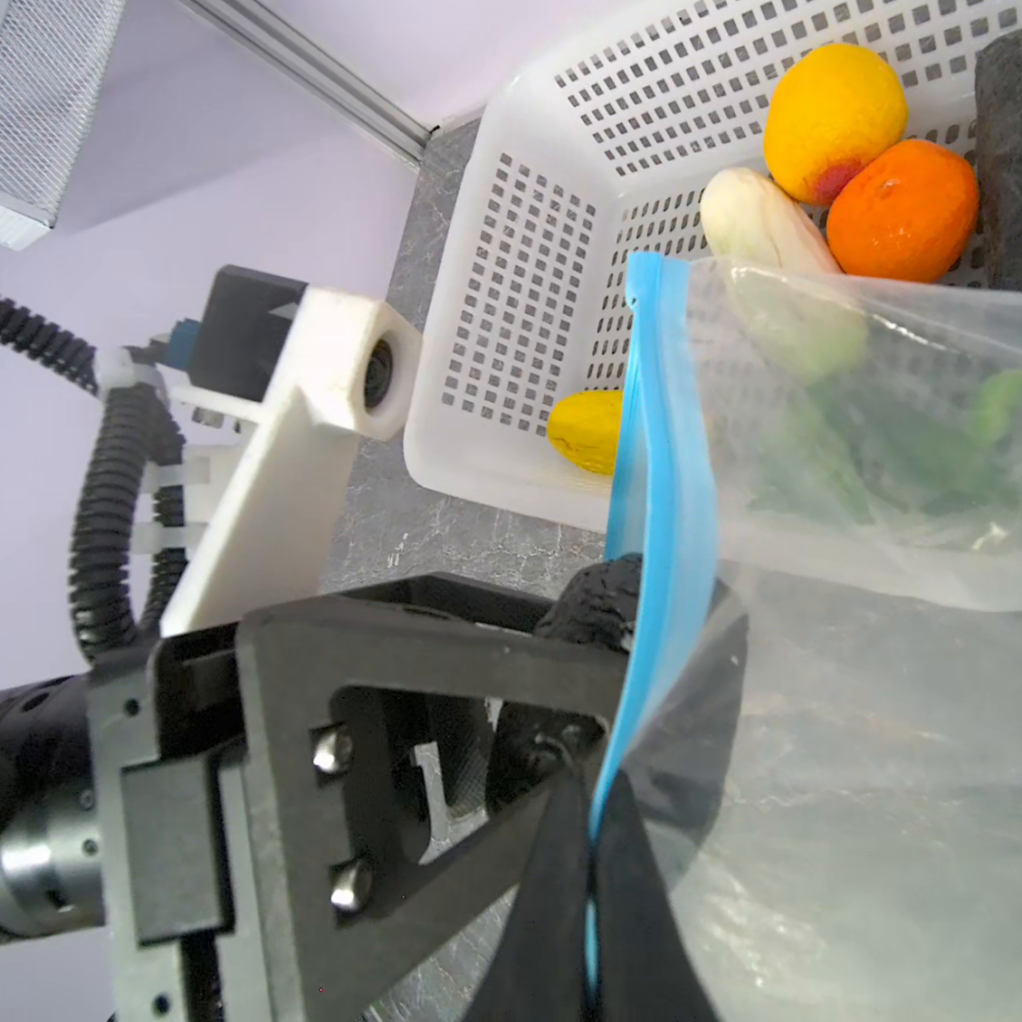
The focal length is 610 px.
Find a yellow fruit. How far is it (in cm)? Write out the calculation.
Position in the image: (832, 119)
Opposite edges: (787, 73), (868, 164)
Size in the image = √((868 − 787)² + (164 − 73)²) = 122 px
True size ≈ 5.6 cm
Distance = focal length × true size / size in the image = 610 × 5.6 / 122 = 28.0 cm
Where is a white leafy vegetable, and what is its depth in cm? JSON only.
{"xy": [752, 217], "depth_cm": 30.5}
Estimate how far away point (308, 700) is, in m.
0.106
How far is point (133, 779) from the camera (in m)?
0.104
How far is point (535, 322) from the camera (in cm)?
42.4
